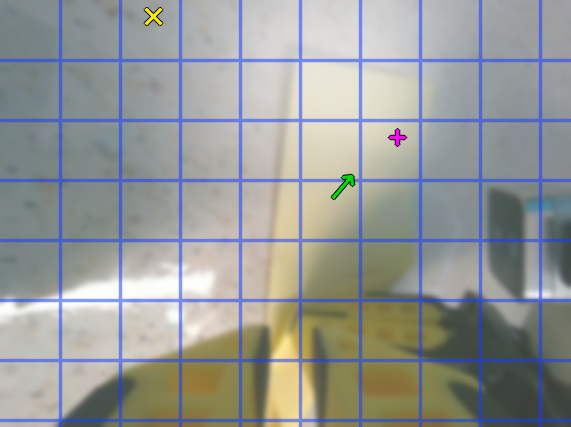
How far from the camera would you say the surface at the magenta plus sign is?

17.2 centimeters.

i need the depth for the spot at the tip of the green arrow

15.9 centimeters.

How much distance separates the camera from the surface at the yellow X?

9.1 centimeters.

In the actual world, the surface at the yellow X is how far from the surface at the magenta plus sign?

12.1 centimeters.

